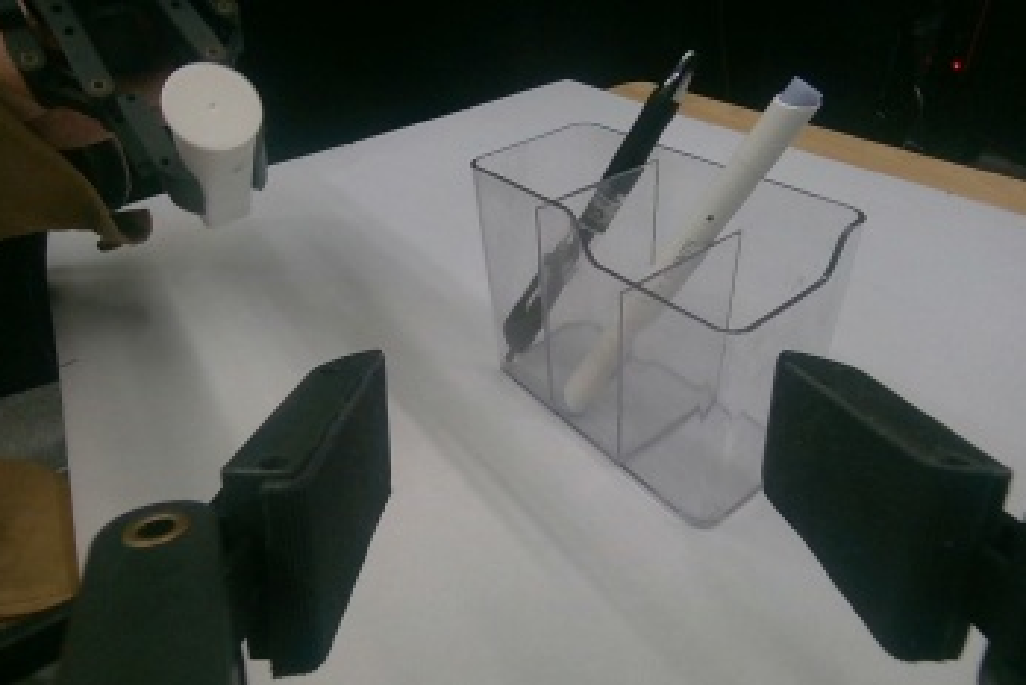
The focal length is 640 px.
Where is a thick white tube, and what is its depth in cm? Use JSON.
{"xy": [213, 104], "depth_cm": 18.8}
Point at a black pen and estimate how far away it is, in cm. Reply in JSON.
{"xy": [524, 321], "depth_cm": 26.1}
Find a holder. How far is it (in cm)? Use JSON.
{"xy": [674, 418], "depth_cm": 20.7}
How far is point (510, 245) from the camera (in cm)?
24.4
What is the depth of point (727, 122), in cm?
60.1
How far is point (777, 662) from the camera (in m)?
0.19
